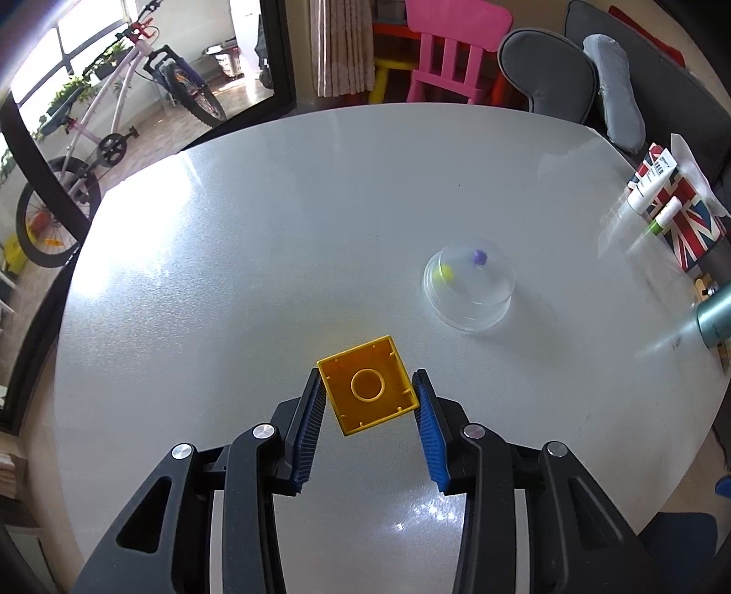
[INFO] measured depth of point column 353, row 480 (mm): 129
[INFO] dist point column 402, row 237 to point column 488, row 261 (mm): 65
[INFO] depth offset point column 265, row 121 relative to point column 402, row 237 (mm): 858
